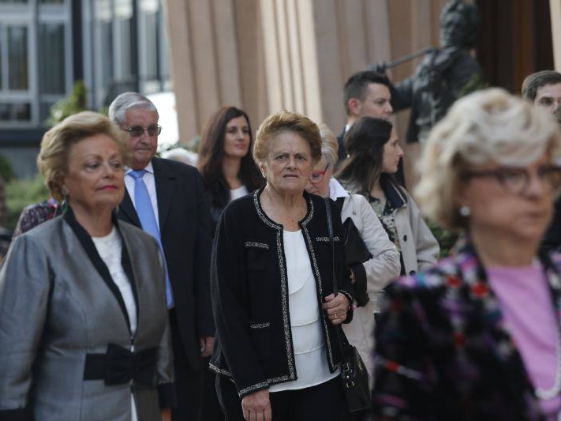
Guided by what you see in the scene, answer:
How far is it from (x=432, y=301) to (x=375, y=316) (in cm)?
600

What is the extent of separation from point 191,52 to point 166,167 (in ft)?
52.3

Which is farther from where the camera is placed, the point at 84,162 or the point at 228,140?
the point at 228,140

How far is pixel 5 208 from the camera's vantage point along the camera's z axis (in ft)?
121

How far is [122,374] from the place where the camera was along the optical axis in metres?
7.30

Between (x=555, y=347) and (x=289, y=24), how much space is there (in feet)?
65.0

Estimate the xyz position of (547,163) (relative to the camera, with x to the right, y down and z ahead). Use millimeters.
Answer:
(638, -111, 4943)

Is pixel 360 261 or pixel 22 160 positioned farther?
pixel 22 160

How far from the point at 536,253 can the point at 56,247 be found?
2586 millimetres

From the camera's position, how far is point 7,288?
23.4 feet

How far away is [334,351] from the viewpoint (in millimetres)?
8885

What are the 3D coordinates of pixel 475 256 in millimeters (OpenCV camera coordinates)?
(466, 109, 4937)

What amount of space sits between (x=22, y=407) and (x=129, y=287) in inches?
26.2

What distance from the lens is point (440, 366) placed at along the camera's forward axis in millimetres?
4767

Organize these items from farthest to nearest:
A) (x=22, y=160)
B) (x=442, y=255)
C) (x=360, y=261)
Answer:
1. (x=22, y=160)
2. (x=442, y=255)
3. (x=360, y=261)

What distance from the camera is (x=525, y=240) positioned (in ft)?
16.1

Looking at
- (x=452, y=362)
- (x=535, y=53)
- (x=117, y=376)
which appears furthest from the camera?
(x=535, y=53)

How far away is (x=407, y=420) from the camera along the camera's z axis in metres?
4.81

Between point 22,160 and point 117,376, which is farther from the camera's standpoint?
point 22,160

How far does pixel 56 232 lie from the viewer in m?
7.38

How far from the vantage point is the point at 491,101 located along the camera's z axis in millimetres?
4977

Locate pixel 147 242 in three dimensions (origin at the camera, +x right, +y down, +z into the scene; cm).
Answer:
(-50, 12, 781)

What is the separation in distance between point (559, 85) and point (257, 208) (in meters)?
3.05
